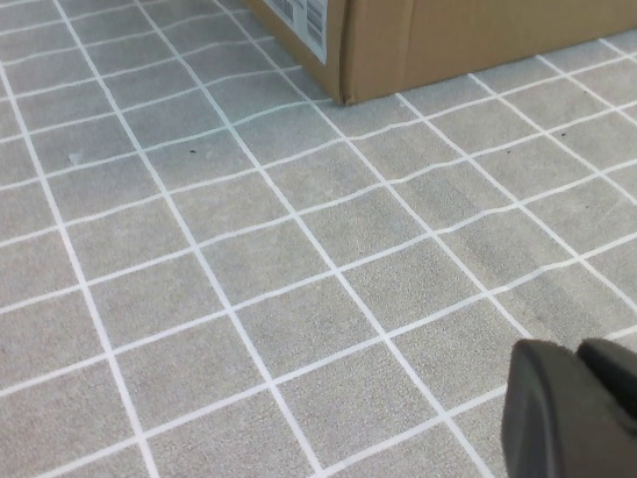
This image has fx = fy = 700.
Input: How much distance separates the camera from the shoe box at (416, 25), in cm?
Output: 36.2
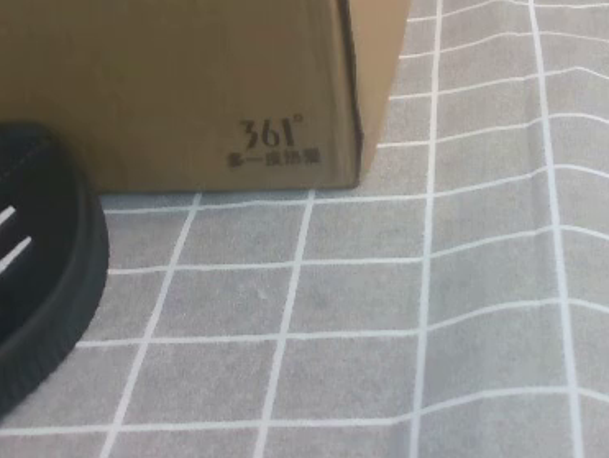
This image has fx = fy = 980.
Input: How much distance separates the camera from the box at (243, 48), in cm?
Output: 37.2
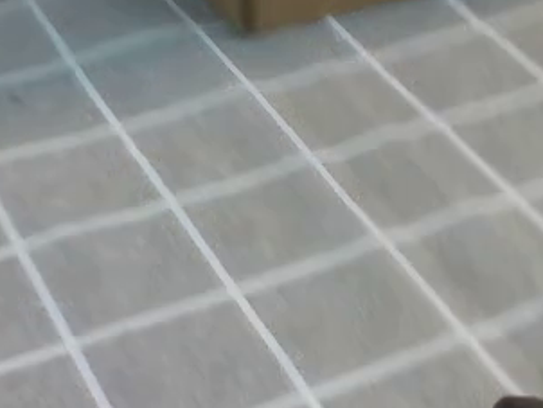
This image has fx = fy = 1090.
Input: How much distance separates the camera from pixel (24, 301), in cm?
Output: 29.4
